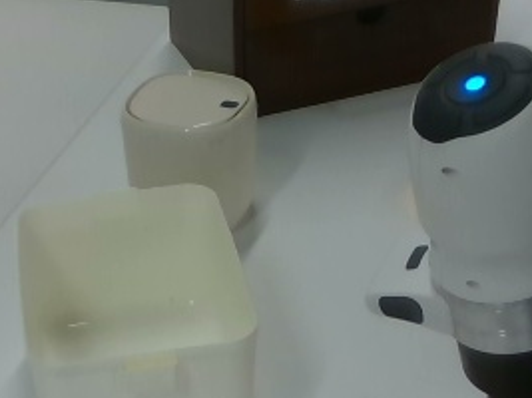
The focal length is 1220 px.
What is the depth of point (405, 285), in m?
0.758
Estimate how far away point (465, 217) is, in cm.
66.1
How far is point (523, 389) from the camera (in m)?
0.762
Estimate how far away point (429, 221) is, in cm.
68.8
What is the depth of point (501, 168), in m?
0.635
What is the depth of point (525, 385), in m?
0.759
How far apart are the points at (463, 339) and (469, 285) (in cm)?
5.3
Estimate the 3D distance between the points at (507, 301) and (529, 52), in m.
0.146
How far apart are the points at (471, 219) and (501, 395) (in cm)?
16.1
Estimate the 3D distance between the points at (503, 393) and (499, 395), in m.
0.004
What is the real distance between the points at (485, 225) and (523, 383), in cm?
14.4
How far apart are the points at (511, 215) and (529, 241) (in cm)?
2.4
